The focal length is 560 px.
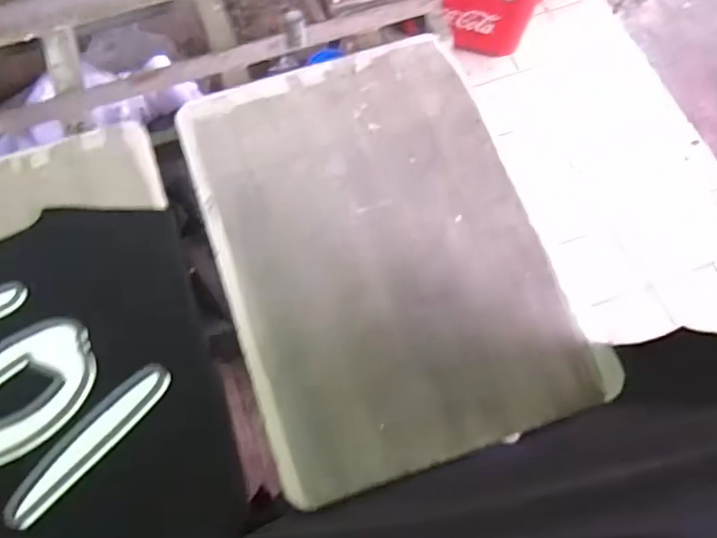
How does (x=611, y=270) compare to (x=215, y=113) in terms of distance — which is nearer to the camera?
(x=215, y=113)

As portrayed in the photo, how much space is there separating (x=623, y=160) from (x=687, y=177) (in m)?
0.213

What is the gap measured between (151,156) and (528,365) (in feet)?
1.807

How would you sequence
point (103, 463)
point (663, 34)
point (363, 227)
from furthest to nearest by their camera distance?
point (663, 34), point (363, 227), point (103, 463)

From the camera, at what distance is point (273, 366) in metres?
0.645

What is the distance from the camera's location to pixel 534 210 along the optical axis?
1.689 meters

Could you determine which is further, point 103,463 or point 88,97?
point 88,97

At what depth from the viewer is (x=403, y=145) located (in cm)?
76.3

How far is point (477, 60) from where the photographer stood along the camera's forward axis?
194.1 cm

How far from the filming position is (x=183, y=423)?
0.615 m

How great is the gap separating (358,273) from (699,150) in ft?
5.211

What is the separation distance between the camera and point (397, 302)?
2.233ft

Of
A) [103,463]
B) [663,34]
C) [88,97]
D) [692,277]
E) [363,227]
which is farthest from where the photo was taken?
[663,34]

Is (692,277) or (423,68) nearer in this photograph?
(423,68)

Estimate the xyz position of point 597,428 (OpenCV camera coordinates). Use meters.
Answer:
(0.256, 0.172, 0.617)

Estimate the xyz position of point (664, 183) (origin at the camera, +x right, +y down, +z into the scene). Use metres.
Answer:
(0.932, -0.260, 1.779)

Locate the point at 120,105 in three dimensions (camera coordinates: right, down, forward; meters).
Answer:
(-0.646, -0.444, 1.481)

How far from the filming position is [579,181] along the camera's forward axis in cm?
170.7

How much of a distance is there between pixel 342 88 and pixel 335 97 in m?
0.018

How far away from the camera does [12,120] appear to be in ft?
2.501

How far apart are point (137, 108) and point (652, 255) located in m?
1.560

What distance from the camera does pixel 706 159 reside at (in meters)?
1.799

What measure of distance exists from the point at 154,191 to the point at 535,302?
504 mm
